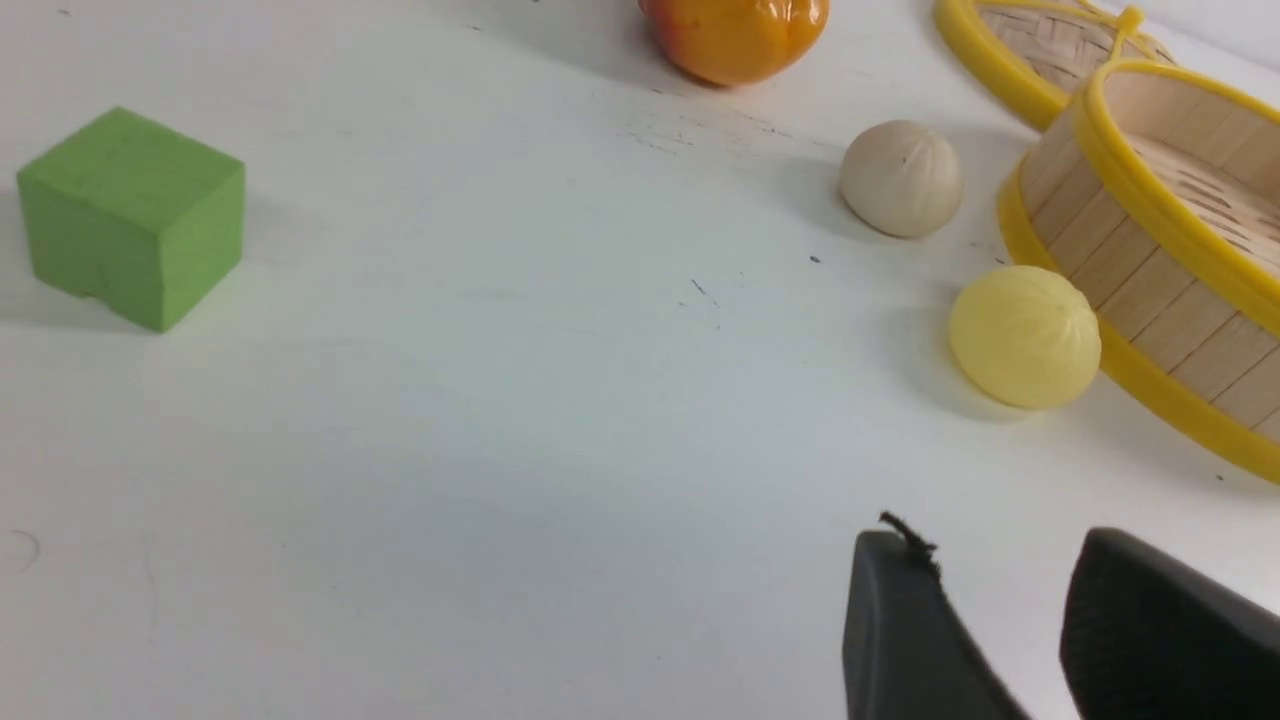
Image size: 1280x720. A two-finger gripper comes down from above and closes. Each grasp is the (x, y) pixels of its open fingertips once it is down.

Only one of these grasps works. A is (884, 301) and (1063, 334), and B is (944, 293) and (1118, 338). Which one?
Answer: A

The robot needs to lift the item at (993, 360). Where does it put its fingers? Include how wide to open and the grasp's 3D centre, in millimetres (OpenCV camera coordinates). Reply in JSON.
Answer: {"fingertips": [[928, 274], [1081, 455]], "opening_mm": 88, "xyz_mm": [130, -5, 333]}

